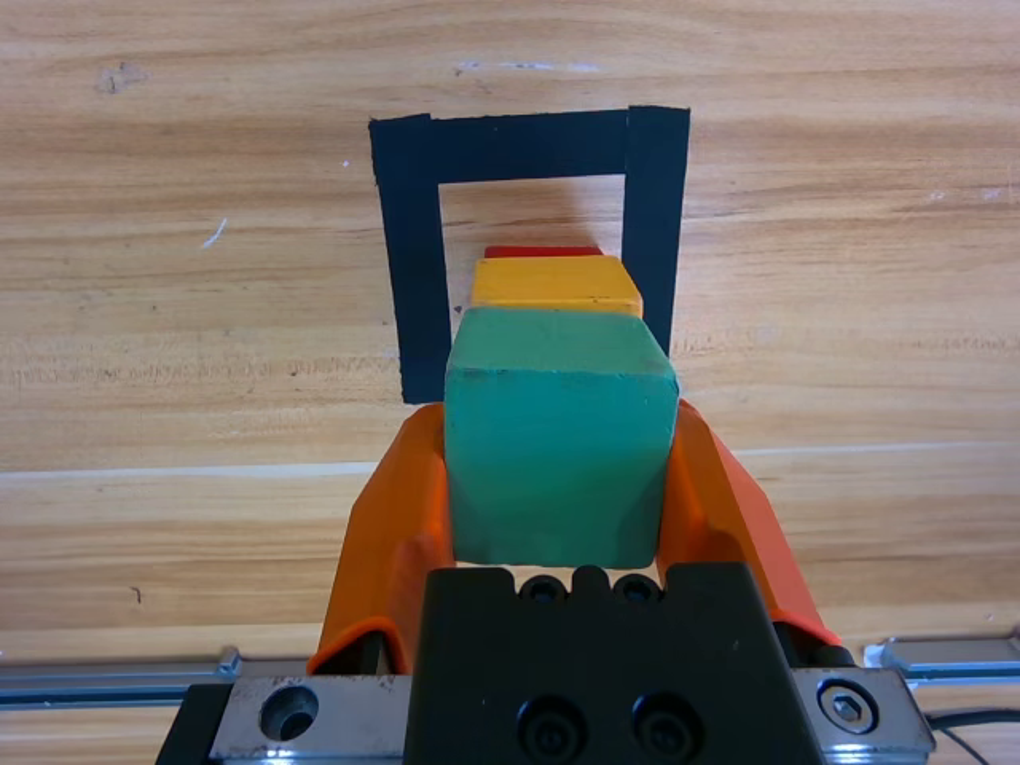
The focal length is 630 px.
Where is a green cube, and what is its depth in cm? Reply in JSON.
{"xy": [555, 455], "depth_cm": 11.3}
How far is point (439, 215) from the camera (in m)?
0.21
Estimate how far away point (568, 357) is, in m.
0.11
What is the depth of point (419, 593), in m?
0.09
